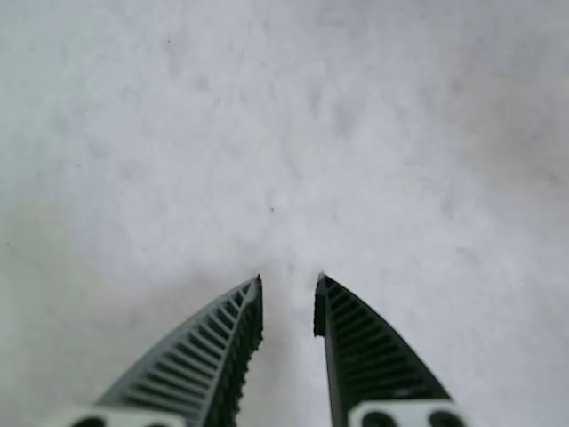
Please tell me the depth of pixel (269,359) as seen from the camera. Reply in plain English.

145 millimeters or so.

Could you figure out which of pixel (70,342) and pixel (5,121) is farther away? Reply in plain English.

I'd go with pixel (5,121).

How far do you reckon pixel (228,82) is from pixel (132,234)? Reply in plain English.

76 millimeters or so.

